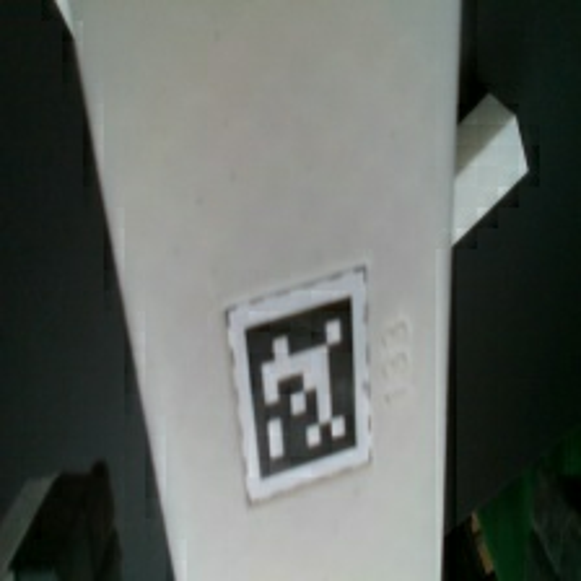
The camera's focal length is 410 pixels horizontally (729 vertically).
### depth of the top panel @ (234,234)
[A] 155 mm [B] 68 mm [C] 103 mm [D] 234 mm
B

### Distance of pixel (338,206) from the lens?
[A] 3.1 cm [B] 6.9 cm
B

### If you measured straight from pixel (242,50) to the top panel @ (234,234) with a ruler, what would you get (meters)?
0.017 m

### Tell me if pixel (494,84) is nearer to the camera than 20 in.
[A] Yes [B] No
A

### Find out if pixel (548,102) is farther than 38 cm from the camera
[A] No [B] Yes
A

